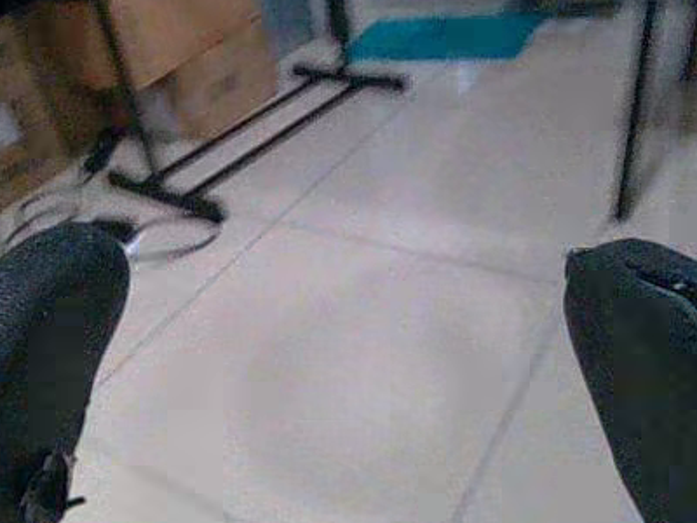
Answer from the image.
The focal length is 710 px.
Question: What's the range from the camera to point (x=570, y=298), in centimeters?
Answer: 9 centimeters

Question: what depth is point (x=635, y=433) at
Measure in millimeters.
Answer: 82 millimeters

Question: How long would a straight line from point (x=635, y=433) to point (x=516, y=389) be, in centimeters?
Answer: 90 centimeters

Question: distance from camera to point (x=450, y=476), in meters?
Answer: 0.86 meters

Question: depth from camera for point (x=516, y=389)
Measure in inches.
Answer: 37 inches

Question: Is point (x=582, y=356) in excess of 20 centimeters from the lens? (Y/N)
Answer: N

